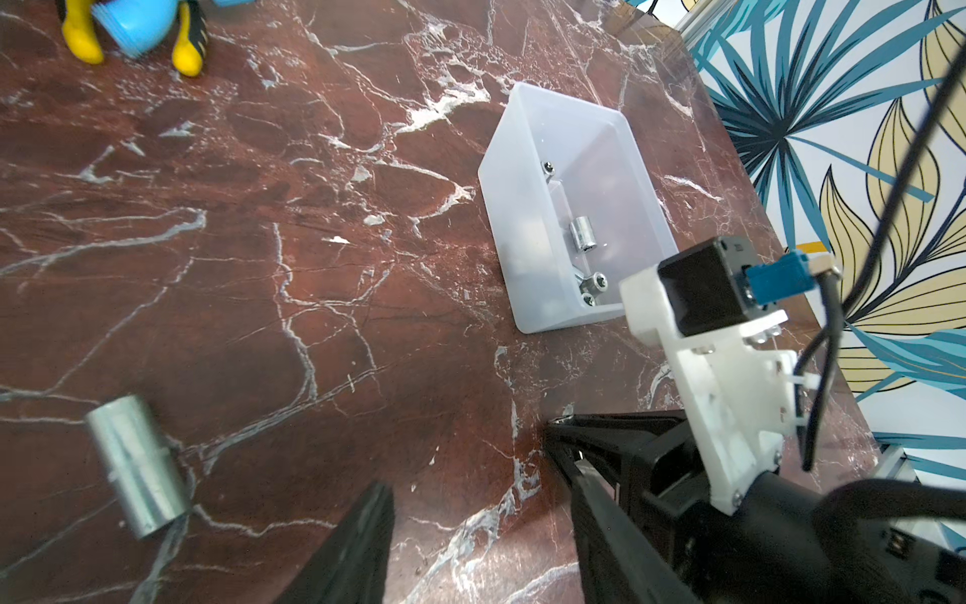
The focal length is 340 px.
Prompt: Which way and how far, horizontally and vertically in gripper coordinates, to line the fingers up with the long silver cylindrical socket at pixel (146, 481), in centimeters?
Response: Left 12.4 cm and down 2.4 cm

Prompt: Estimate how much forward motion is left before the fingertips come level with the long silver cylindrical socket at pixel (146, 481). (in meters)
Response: 0.021 m

